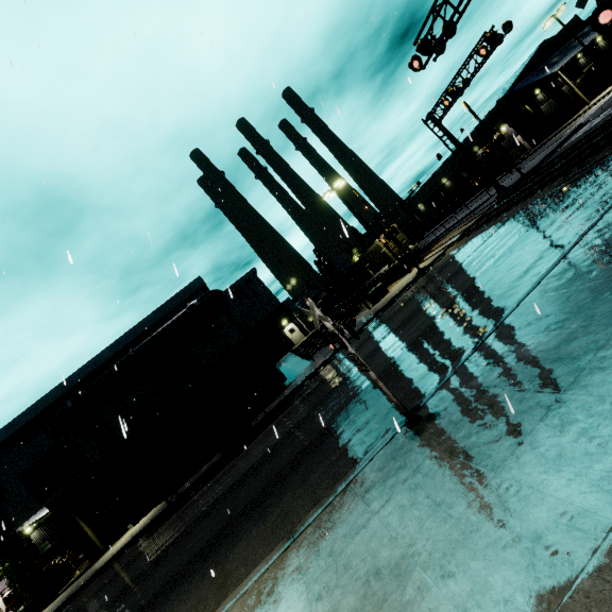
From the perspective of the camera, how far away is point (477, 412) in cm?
489

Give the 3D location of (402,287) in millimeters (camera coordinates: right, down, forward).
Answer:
(6854, -1285, 24715)

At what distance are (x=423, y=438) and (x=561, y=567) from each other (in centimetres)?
286

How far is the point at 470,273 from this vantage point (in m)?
13.9

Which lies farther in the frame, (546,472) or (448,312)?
(448,312)

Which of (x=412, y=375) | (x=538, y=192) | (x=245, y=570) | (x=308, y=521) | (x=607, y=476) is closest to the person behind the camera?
(x=607, y=476)

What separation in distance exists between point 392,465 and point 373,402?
4.06m

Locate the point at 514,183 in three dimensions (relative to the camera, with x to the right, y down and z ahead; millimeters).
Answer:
(16679, -9782, 28086)

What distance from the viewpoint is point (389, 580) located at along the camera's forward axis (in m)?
3.49

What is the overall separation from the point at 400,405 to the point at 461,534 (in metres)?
2.69

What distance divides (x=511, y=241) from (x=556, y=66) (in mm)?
44840

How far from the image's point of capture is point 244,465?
1440 cm

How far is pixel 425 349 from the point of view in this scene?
9.96m

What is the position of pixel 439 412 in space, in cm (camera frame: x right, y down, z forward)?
(219, 177, 567)

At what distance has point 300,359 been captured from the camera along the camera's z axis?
29.9 metres

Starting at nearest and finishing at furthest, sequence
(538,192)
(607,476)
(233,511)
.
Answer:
1. (607,476)
2. (233,511)
3. (538,192)

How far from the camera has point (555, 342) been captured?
499 centimetres

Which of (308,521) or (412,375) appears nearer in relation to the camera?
(308,521)

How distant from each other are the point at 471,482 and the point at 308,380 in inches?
695

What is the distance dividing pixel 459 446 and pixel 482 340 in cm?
294

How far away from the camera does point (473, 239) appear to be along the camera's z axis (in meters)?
21.0

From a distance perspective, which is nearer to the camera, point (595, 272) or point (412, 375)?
point (595, 272)

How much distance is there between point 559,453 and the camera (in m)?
3.36
